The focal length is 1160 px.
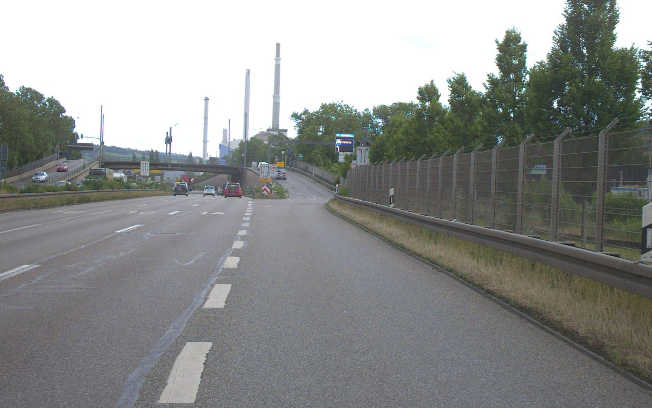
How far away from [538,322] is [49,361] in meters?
5.22

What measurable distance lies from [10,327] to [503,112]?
25596 millimetres

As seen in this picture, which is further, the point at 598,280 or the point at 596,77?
the point at 596,77

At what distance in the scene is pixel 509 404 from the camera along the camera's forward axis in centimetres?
807

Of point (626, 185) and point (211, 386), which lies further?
point (626, 185)

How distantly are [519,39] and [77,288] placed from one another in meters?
22.9

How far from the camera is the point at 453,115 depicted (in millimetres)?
51405

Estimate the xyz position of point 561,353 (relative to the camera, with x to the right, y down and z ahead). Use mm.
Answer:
(2133, 1367, 10427)

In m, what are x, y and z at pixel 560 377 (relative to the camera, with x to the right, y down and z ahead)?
(1.88, 1.39, 9.23)

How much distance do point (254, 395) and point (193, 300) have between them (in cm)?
658

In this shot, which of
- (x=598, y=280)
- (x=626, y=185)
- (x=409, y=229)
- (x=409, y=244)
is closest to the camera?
(x=598, y=280)

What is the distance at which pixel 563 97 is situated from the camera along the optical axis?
2834 cm

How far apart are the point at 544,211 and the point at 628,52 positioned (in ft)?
31.7

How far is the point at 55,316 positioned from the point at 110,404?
5.16m

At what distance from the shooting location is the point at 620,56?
27.3 metres

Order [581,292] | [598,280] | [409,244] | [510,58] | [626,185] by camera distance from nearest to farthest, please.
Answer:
[598,280] → [581,292] → [626,185] → [409,244] → [510,58]

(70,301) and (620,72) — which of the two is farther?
(620,72)

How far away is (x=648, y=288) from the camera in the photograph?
10677mm

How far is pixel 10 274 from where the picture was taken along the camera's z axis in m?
18.2

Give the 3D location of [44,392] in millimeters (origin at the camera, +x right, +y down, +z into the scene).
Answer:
(-1989, 1361, 8279)

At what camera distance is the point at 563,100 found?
2754cm

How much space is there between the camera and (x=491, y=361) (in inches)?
394

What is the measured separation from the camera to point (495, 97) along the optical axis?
36.1 metres
